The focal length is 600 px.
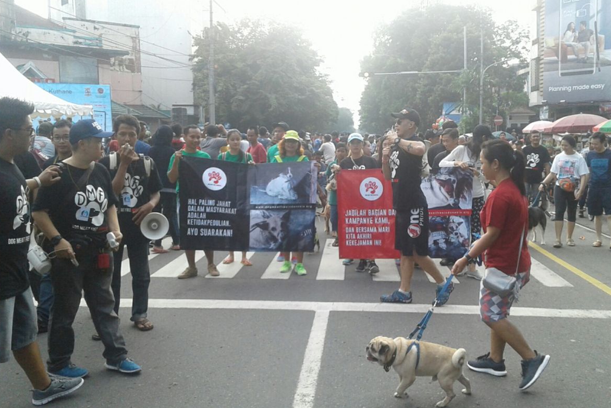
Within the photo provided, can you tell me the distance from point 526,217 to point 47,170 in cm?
338

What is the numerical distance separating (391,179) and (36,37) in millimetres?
39116

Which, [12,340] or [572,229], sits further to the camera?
[572,229]

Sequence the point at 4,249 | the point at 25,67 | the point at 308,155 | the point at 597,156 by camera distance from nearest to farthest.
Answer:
the point at 4,249
the point at 597,156
the point at 308,155
the point at 25,67

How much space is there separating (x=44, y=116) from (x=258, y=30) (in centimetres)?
2974

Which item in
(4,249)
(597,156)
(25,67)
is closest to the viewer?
(4,249)

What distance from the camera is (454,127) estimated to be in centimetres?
962

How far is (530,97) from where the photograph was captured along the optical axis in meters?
48.9

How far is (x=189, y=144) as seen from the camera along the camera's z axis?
7892 millimetres

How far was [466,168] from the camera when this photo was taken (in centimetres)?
802

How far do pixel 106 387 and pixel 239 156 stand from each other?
179 inches

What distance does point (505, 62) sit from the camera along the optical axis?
43.5 meters

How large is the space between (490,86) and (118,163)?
34.9 meters

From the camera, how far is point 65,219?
14.3 feet

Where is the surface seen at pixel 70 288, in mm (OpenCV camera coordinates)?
(-1686, 608, 4339)

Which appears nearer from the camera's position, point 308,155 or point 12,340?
point 12,340

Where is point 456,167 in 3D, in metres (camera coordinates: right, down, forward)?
(2.03, -0.49, 8.12)

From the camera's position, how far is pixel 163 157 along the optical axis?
950 cm

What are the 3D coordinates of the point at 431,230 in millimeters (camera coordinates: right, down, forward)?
(1730, 367, 8273)

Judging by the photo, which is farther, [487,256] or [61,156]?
[61,156]

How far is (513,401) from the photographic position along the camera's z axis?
4138 millimetres

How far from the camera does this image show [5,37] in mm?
37362

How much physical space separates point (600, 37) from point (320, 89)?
19.0 m
